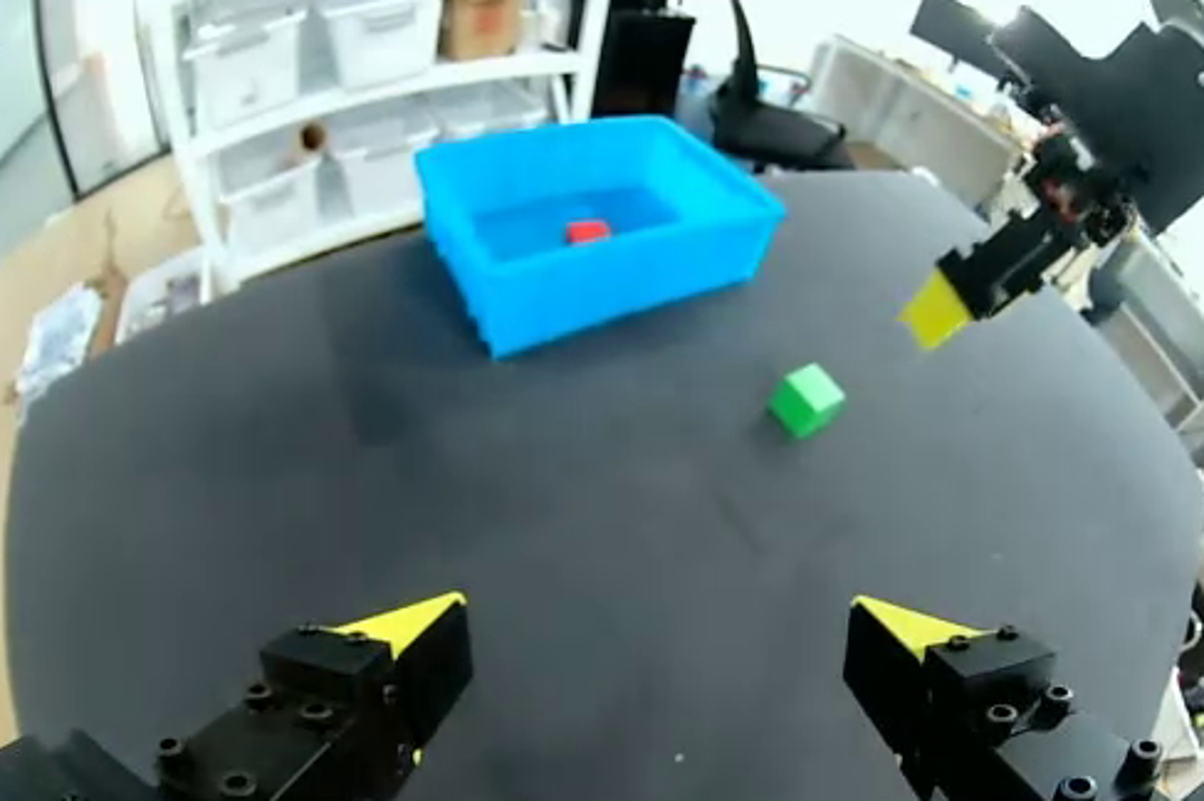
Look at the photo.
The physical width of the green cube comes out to 1.7 in.
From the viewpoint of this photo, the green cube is 11.9 in away.
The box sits 12.3 in from the camera.
